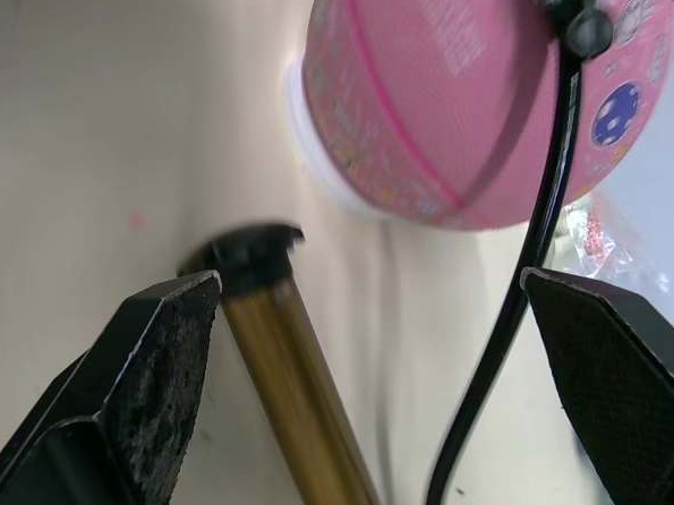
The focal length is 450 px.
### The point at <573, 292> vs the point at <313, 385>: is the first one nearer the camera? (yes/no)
Yes.

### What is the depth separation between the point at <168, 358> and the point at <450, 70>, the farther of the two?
About 9.9 cm.

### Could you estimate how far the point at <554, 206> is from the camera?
About 12.9 cm.

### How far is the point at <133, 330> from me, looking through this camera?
About 6.5 cm.

